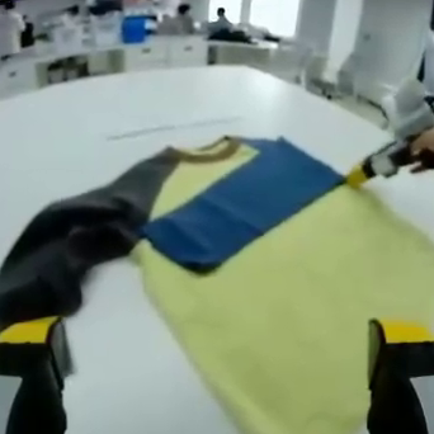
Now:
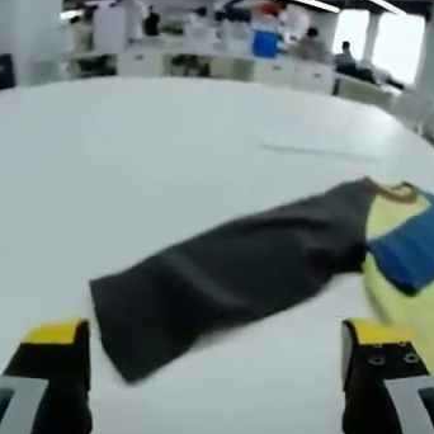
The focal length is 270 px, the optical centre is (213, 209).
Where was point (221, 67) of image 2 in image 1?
[98, 63]
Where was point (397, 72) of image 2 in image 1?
[275, 28]
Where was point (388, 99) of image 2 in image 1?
[267, 55]
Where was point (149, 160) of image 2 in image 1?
[9, 182]
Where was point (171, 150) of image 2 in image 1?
[28, 166]
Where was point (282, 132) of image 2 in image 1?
[133, 117]
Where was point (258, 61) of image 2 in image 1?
[127, 49]
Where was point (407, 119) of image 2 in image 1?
[286, 70]
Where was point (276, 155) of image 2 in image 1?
[122, 142]
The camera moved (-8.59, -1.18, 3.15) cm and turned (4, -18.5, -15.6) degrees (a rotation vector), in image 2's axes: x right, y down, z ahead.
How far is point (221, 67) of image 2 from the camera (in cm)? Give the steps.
Same point in image 1: (98, 63)
Lens distortion: too large to triangulate
Depth by eye: about 428.2 cm
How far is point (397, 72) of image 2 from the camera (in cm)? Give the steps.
Same point in image 1: (275, 28)
Lens distortion: too large to triangulate
Depth by eye: about 411.5 cm
